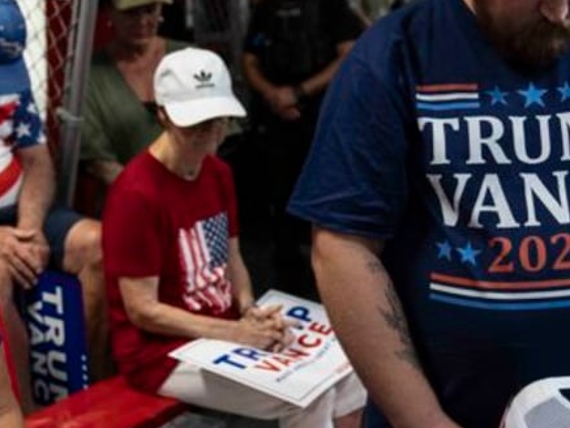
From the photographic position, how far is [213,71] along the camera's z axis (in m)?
2.54

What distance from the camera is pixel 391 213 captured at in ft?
4.17

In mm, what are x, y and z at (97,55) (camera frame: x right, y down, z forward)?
(-703, -594, 3635)

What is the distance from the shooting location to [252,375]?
7.62ft

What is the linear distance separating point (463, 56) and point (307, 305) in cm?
161

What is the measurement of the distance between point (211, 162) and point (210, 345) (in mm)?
515

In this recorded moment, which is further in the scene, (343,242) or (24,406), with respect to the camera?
(24,406)

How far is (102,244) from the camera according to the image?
8.69 ft

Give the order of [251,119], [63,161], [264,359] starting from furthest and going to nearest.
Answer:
[251,119] > [63,161] > [264,359]

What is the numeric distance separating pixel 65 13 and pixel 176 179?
1.47 metres

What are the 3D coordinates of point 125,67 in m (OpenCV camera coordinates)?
(-0.58, -0.53, 3.52)

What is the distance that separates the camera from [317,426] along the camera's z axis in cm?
247

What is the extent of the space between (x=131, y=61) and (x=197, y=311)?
1.26m

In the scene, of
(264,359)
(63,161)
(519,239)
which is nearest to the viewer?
(519,239)

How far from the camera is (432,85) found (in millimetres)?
1254

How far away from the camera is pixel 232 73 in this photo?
179 inches

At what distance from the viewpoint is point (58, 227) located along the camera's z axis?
295cm

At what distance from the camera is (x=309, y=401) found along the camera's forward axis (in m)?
2.28

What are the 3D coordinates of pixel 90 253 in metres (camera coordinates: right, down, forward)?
(-0.57, 0.12, 2.89)

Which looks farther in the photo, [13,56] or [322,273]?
[13,56]

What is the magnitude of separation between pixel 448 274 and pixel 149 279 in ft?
4.33

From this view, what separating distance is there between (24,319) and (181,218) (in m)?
0.62

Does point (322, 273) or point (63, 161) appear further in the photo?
point (63, 161)
